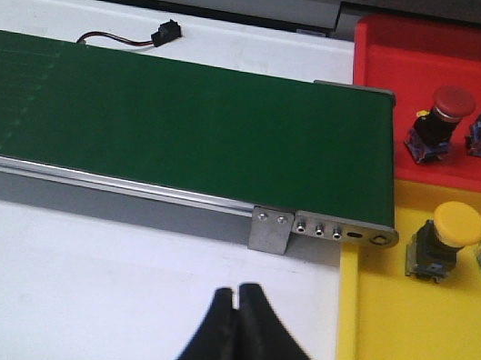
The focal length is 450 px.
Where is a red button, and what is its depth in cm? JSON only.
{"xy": [452, 100], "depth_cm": 41.0}
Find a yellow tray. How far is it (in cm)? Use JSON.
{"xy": [432, 354], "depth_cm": 35.6}
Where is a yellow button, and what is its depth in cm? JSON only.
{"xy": [458, 222], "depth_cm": 33.7}
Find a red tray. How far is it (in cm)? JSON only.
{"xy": [410, 56], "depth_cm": 56.5}
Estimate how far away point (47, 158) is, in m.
0.36
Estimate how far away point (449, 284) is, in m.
0.39
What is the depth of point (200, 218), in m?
0.42
